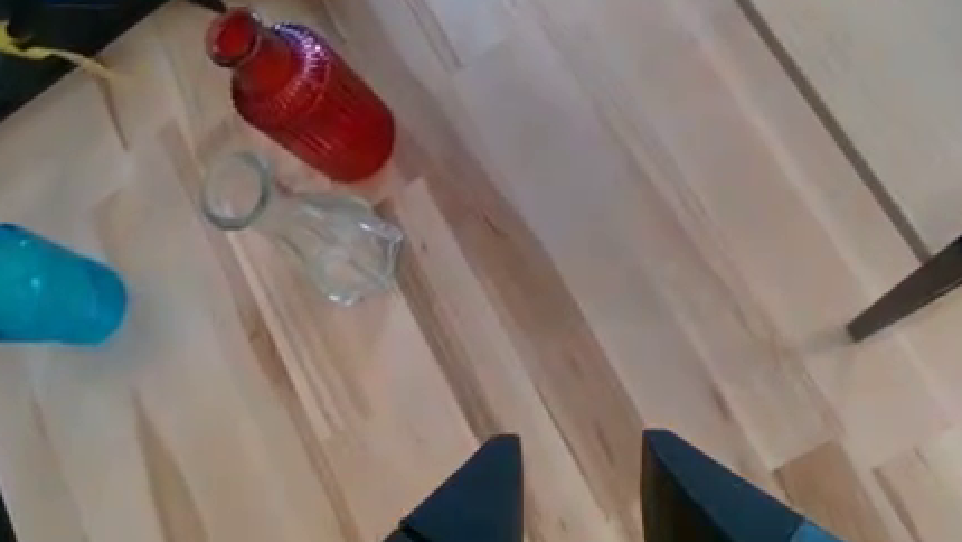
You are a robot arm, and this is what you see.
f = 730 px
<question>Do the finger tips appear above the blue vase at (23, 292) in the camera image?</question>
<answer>no</answer>
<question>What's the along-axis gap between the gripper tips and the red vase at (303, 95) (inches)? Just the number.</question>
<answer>11.6</answer>
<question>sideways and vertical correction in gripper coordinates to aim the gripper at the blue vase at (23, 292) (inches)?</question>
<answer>11.6 to the left / 2.6 down</answer>
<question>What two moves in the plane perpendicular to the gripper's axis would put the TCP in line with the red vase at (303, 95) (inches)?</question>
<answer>4.7 to the left / 1.7 up</answer>
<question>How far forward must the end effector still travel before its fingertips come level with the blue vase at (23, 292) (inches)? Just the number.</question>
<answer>12.0</answer>
